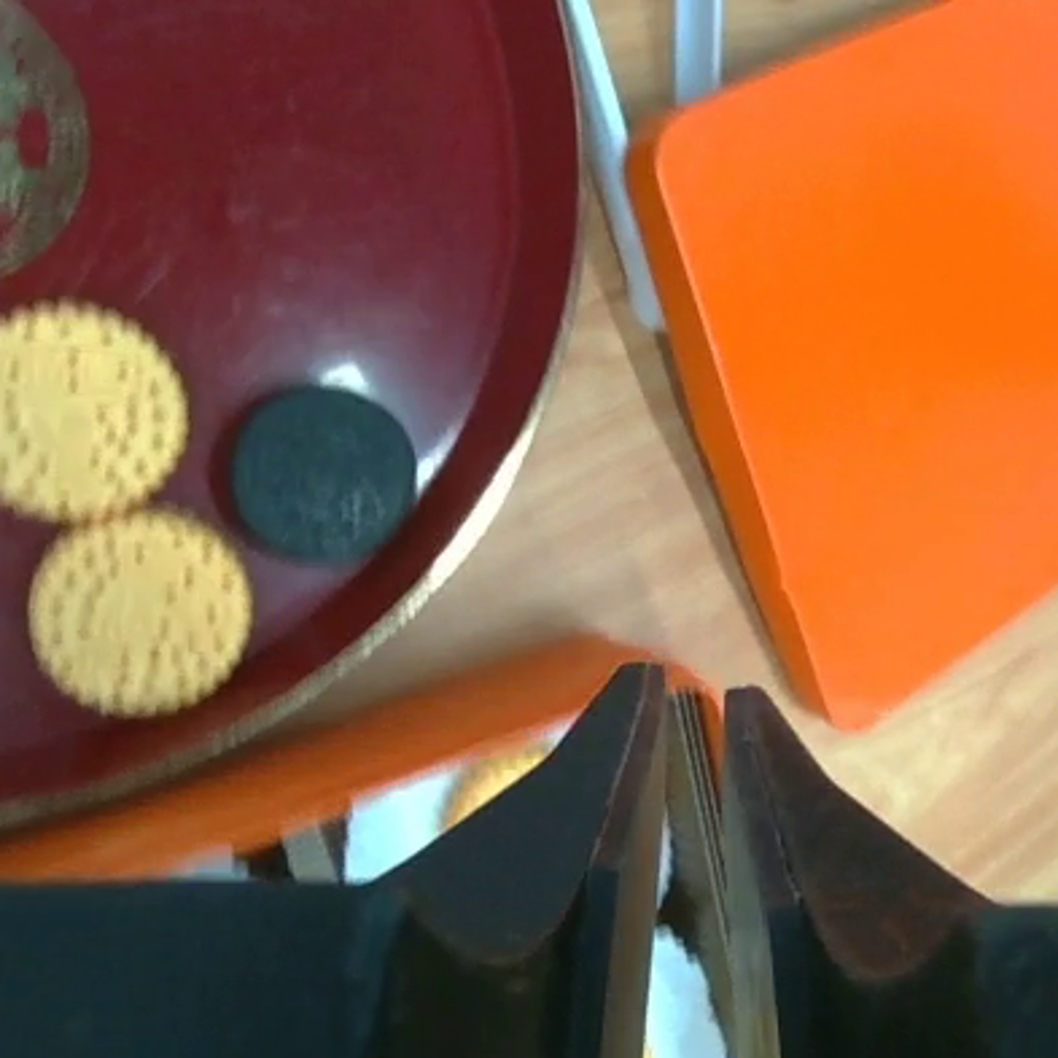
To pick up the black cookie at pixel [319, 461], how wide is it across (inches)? 1.7 inches.
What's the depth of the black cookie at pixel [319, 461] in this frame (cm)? 28.6 centimeters.
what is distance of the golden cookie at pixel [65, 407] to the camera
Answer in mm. 259 millimeters.
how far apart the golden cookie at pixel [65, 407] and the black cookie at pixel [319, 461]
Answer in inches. 2.2 inches.
